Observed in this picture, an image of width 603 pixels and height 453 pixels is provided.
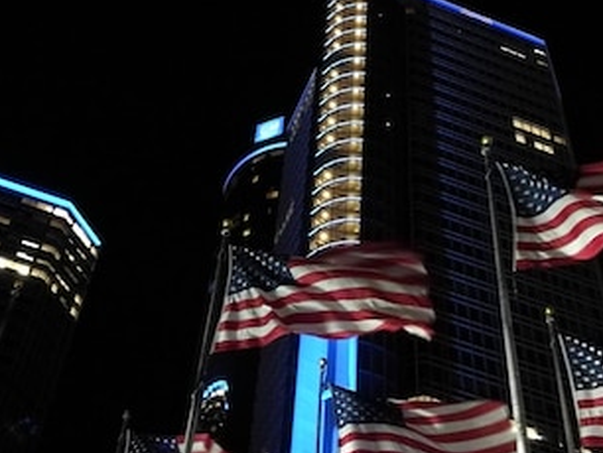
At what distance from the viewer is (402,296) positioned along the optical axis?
20998mm

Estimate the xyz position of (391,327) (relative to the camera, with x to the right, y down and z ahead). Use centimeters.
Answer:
(186, 212, 2052)

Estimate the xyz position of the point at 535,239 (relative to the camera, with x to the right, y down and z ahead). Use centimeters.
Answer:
(451, 27, 1940)

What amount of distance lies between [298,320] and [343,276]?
1.35 metres

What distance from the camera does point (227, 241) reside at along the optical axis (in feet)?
73.2

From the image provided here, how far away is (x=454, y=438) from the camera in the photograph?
1955 centimetres

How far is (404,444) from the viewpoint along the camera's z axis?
1958cm

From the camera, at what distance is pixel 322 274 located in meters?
21.3

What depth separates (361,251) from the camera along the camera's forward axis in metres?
21.5

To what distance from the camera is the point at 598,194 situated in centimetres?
1903

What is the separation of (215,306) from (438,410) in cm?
546

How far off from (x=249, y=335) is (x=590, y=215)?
24.0 ft

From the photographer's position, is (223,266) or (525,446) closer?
(525,446)

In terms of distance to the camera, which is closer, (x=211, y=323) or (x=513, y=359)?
(x=513, y=359)

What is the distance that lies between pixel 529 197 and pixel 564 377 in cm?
366

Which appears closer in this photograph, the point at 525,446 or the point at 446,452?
the point at 525,446

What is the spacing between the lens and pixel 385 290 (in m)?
21.0

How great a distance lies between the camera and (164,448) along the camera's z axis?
77.5 ft

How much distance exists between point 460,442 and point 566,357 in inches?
106

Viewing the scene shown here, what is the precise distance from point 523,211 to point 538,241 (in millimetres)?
762

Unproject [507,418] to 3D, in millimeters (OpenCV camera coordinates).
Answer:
(4122, 3853, 19689)
